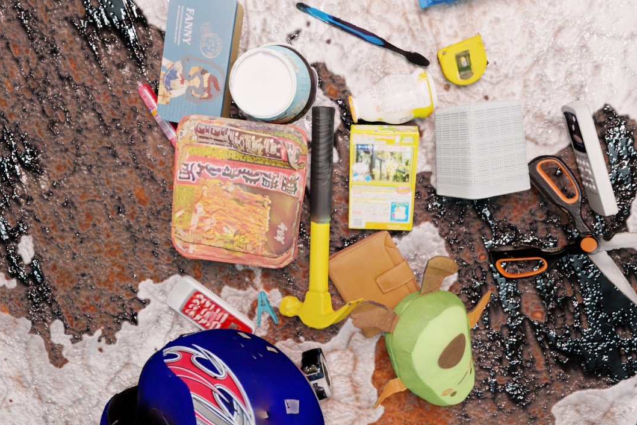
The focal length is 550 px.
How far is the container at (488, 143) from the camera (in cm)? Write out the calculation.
Edges: (482, 102), (482, 198)
True size across the line of sight ≈ 12.0 cm
Size in the image = 198 − 102 = 96 px
Depth = focal length × true size ÷ size in the image = 550 × 12.0 ÷ 96 = 68.8 cm
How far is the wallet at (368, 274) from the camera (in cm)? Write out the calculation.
Edges: (355, 243), (391, 309)
True size across the line of sight ≈ 10.7 cm
Size in the image = √((391 − 355)² + (309 − 243)²) = 75 px
Depth = focal length × true size ÷ size in the image = 550 × 10.7 ÷ 75 = 78.5 cm
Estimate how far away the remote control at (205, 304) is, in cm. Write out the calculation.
Edges: (179, 279), (253, 332)
True size across the line of sight ≈ 13.4 cm
Size in the image = √((253 − 179)² + (332 − 279)²) = 91 px
Depth = focal length × true size ÷ size in the image = 550 × 13.4 ÷ 91 = 81.0 cm
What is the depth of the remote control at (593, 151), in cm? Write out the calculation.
Edges: (573, 102), (606, 216)
True size across the line of sight ≈ 15.1 cm
Size in the image = √((606 − 573)² + (216 − 102)²) = 119 px
Depth = focal length × true size ÷ size in the image = 550 × 15.1 ÷ 119 = 69.8 cm
